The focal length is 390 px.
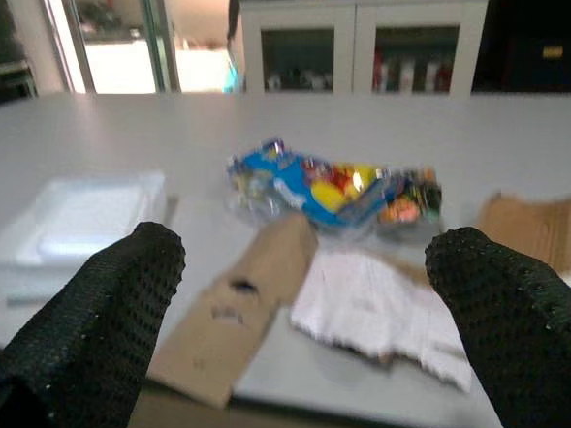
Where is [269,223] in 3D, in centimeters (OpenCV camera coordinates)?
(-1.3, 0.7, 30.8)

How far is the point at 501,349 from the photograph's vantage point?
7.6cm

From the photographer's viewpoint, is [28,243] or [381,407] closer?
[381,407]

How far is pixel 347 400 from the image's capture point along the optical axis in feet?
0.560

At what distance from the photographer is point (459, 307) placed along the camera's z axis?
9.1 centimetres

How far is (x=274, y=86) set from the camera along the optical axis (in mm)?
1224

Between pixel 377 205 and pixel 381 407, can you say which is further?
pixel 377 205

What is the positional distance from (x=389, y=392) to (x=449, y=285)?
0.326ft

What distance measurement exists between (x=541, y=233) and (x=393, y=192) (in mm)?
105

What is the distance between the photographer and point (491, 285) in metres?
0.079

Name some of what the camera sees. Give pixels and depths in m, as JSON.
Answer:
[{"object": "crumpled white paper", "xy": [371, 315], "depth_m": 0.207}]

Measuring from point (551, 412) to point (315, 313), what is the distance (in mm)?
153

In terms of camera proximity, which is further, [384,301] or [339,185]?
[339,185]

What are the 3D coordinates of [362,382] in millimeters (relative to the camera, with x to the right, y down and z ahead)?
(35, 77, 178)

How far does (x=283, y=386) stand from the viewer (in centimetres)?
17.8

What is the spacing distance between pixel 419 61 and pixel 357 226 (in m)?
0.986

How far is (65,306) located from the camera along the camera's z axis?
63 millimetres

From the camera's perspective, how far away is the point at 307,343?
0.656ft
